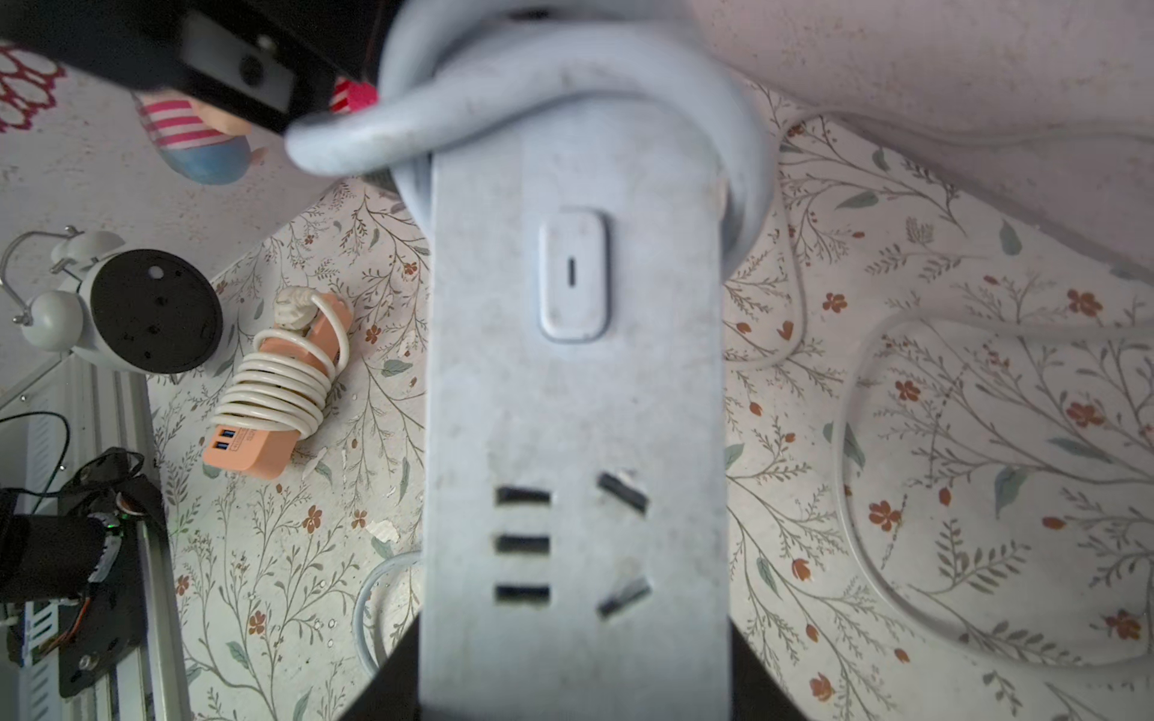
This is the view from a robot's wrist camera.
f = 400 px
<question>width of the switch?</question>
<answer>~1.0 centimetres.</answer>
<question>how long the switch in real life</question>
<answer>~1.9 centimetres.</answer>
